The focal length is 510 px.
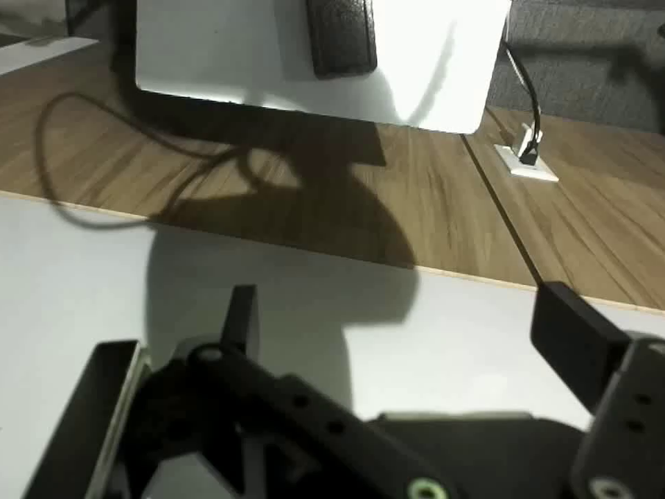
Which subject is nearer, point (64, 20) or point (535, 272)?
point (535, 272)

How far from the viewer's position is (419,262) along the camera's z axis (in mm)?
607

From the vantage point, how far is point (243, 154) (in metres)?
0.815

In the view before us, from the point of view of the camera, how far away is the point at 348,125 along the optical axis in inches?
40.66

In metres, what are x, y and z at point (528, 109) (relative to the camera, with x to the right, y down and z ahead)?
(0.517, -0.371, 1.370)

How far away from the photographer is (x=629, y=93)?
1.320 m

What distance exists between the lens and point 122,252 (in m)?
0.524

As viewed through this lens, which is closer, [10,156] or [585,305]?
[585,305]

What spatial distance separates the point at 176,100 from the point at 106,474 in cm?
102.9

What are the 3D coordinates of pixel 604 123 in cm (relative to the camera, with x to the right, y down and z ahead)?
(70.7, -33.0, 136.1)

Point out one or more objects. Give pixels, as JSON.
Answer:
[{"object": "cable", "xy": [526, 156]}]

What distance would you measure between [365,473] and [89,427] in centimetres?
4.9

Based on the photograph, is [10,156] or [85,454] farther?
[10,156]

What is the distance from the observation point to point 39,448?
12.81 inches

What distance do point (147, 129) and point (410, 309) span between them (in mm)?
564

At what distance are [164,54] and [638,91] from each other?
1288 millimetres

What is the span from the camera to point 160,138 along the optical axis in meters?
0.817

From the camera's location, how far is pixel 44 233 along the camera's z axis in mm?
530
